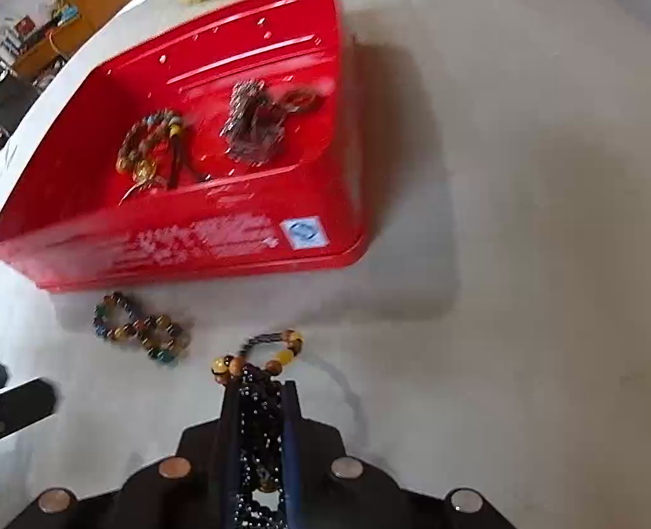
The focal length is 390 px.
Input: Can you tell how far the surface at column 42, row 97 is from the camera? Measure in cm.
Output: Around 56.3 centimeters.
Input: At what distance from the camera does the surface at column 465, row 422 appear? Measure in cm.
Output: About 13.9 centimeters from the camera.
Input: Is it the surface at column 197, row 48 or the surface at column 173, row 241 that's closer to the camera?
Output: The surface at column 173, row 241 is closest.
